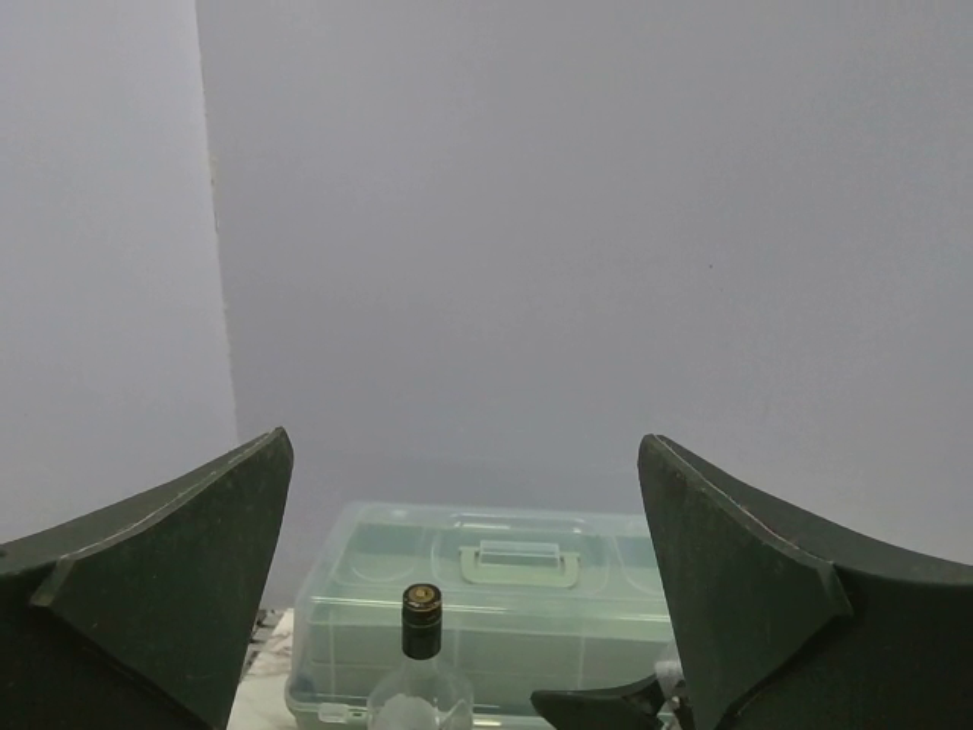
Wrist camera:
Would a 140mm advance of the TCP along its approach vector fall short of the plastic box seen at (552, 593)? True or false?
False.

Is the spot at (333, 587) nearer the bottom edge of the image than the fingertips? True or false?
True.

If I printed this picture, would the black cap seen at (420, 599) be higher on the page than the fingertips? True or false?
False.

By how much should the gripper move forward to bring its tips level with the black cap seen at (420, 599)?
Something like 66mm.

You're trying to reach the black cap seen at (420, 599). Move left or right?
Left for the black cap seen at (420, 599).

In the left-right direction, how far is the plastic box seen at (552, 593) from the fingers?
Looks like 62mm to the right.

